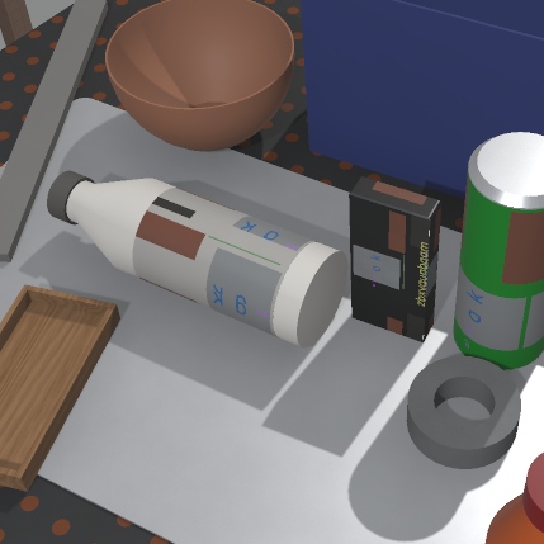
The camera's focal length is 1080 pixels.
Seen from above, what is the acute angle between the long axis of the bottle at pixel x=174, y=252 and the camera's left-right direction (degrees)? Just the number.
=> 31
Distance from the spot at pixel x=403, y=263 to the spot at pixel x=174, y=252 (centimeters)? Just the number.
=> 12.9
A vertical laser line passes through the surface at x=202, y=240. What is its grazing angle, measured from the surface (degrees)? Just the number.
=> 65
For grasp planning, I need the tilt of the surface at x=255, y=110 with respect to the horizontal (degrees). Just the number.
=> 81
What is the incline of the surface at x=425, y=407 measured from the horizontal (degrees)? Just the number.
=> 0
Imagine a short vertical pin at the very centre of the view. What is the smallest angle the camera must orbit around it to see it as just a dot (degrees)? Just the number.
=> 42
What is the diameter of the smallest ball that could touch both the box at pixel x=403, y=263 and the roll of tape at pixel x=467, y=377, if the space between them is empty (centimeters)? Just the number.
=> 2.7
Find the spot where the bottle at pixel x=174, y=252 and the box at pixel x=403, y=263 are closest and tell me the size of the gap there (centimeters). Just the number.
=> 0.8
